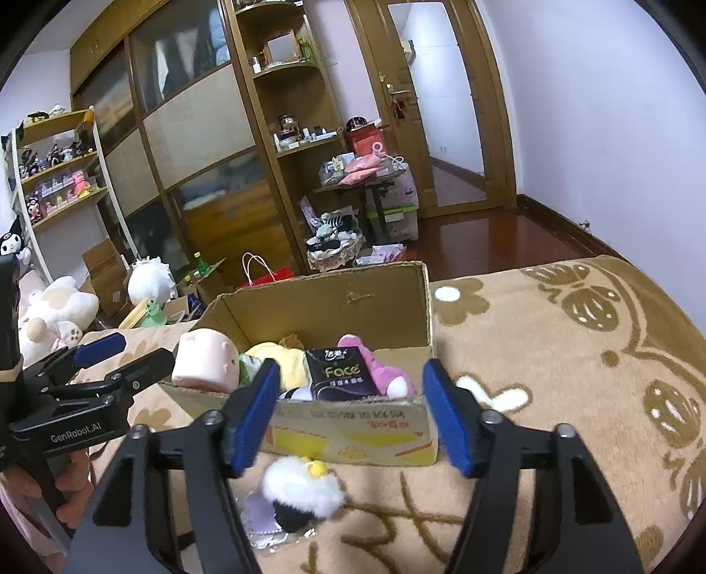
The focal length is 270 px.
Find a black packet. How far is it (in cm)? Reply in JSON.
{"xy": [336, 371], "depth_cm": 19.7}
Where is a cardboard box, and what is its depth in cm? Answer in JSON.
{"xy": [383, 303], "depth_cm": 27.1}
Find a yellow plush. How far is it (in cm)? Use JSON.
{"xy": [290, 359], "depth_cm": 26.5}
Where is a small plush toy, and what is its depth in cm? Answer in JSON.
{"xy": [302, 491], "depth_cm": 15.3}
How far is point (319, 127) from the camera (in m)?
1.250
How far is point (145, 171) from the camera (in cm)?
112.6
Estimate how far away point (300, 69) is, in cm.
99.0
